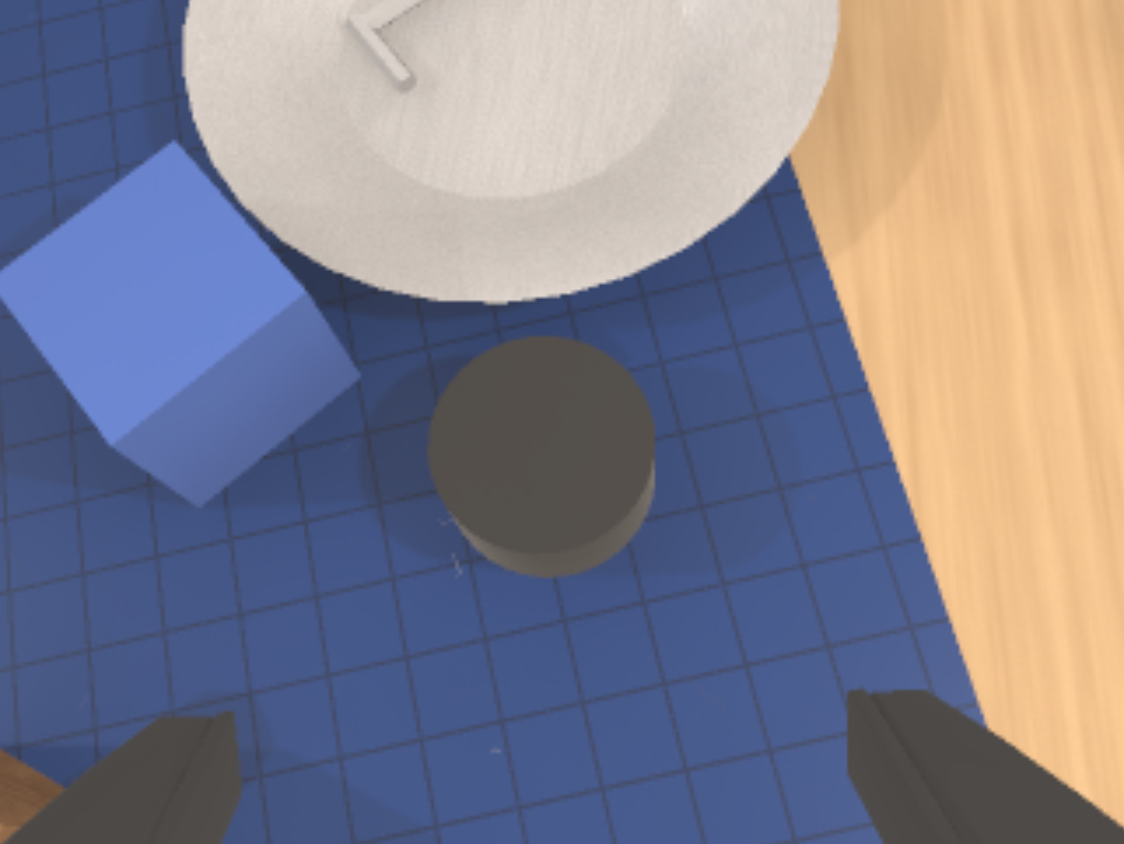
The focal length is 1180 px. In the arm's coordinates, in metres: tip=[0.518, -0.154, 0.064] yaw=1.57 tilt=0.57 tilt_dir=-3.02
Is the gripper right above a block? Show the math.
Block: at (176, 327)
Going straight down, the gripper lands at: (593, 780)
Gap right in the image ≈ -0.074 m
Gap up in the image ≈ 0.085 m
Image right, in the arm's axes = (cos(yaw), sin(yaw)) = (cos(1.57), sin(1.57)) = (0.001, 1.000)
Image up, in the arm's axes = (-sin(yaw), cos(yaw)) = (-1.000, 0.001)
Move = gap right × image right + gap up × image up = -0.074 × (0.001, 1.000) + 0.085 × (-1.000, 0.001) = (-0.085, -0.074) m
New position = tip + move = (0.518, -0.154) + (-0.085, -0.074) = (0.433, -0.228) m
Distance to move = √((-0.085)² + (-0.074)²) = 0.113 m
Lined up (within 0.02 m)? 0.113 ≥ 0.02, so no
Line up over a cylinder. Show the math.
Cylinder: at (544, 457)
Going straight down, the gripper lands at: (593, 780)
Gap right in the image ≈ -0.005 m
Gap up in the image ≈ 0.061 m
Image right, in the arm's axes = (cos(yaw), sin(yaw)) = (cos(1.57), sin(1.57)) = (0.001, 1.000)
Image up, in the arm's axes = (-sin(yaw), cos(yaw)) = (-1.000, 0.001)
Move = gap right × image right + gap up × image up = -0.005 × (0.001, 1.000) + 0.061 × (-1.000, 0.001) = (-0.061, -0.005) m
New position = tip + move = (0.518, -0.154) + (-0.061, -0.005) = (0.457, -0.159) m
Distance to move = √((-0.061)² + (-0.005)²) = 0.061 m
Lined up already (within 0.02 m)? 0.061 ≥ 0.02, so no
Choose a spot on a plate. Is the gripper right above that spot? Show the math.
Plate: at (526, 57)
Going straight down, the gripper lands at: (593, 780)
Gap right in the image ≈ -0.006 m
Gap up in the image ≈ 0.171 m
Image right, in the arm's axes = (cos(yaw), sin(yaw)) = (cos(1.57), sin(1.57)) = (0.001, 1.000)
Image up, in the arm's axes = (-sin(yaw), cos(yaw)) = (-1.000, 0.001)
Move = gap right × image right + gap up × image up = -0.006 × (0.001, 1.000) + 0.171 × (-1.000, 0.001) = (-0.171, -0.006) m
New position = tip + move = (0.518, -0.154) + (-0.171, -0.006) = (0.347, -0.160) m
Distance to move = √((-0.171)² + (-0.006)²) = 0.171 m
Lined up (within 0.02 m)? 0.171 ≥ 0.02, so no
